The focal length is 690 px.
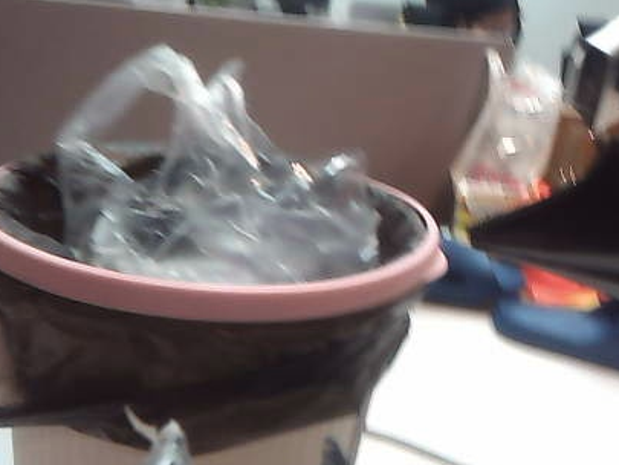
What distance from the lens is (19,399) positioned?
330 millimetres

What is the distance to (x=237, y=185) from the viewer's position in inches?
12.05

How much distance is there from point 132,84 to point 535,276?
757mm

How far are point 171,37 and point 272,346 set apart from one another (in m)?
0.515

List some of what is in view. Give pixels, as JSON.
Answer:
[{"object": "crumpled clear plastic bag", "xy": [208, 191]}]

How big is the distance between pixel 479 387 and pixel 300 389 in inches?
18.67

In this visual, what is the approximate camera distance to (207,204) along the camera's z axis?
0.309 m

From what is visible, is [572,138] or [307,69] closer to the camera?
[307,69]

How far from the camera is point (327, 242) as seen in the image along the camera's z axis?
33.6cm

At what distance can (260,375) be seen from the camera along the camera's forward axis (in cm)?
30.2

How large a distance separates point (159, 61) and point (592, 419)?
1.940ft

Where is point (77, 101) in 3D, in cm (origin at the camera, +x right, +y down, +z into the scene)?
(-23.1, -13.0, 68.7)

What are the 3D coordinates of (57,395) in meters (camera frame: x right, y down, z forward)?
(-0.112, 0.072, 0.319)

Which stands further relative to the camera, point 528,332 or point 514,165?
point 514,165

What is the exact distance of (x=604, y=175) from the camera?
0.333 metres

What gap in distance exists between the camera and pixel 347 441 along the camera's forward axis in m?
0.365

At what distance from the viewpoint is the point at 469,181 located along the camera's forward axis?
1040mm
